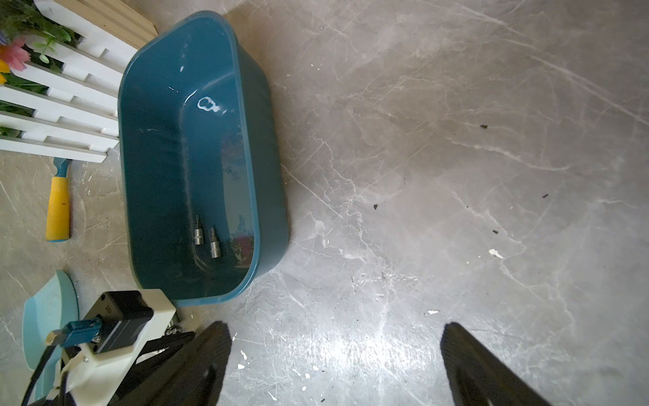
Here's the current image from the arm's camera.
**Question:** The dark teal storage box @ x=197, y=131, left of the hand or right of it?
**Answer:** Left

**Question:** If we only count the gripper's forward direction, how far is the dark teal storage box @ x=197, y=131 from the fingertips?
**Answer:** 0.236 meters

